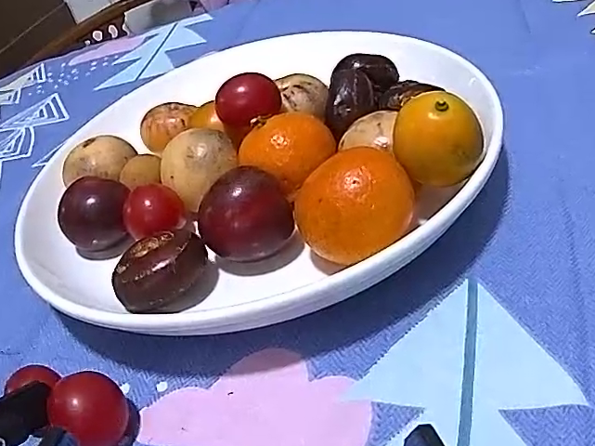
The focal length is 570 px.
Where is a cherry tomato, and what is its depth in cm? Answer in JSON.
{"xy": [88, 407], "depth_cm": 20.1}
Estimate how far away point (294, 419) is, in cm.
19.8
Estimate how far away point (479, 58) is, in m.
0.342
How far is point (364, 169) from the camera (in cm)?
20.3
